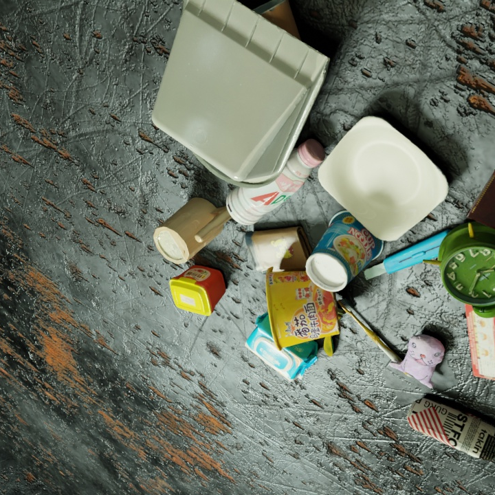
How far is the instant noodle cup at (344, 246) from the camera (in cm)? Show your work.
Edge pixels: (363, 226), (313, 283)
True size parallel to the image plane ≈ 11.8 cm
Apparent size = sqrt((363 - 313)^2 + (283 - 226)^2) = 76 px
Focal length ≈ 630 px
Depth = focal length * true size / apparent size = 630 * 11.8 / 76 = 97.8 cm
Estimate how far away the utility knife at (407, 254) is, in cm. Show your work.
Edge pixels: (364, 272), (448, 232)
True size parallel to the image plane ≈ 14.5 cm
Apparent size = sqrt((448 - 364)^2 + (272 - 232)^2) = 93 px
Depth = focal length * true size / apparent size = 630 * 14.5 / 93 = 98.2 cm
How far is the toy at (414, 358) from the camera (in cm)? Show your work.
Edge pixels: (389, 363), (433, 387)
True size parallel to the image plane ≈ 8.6 cm
Apparent size = sqrt((433 - 389)^2 + (387 - 363)^2) = 50 px
Depth = focal length * true size / apparent size = 630 * 8.6 / 50 = 108.4 cm
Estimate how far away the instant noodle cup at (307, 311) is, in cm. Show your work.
Edge pixels: (268, 269), (331, 355)
True size parallel to the image plane ≈ 17.9 cm
Apparent size = sqrt((331 - 268)^2 + (355 - 269)^2) = 107 px
Depth = focal length * true size / apparent size = 630 * 17.9 / 107 = 105.4 cm
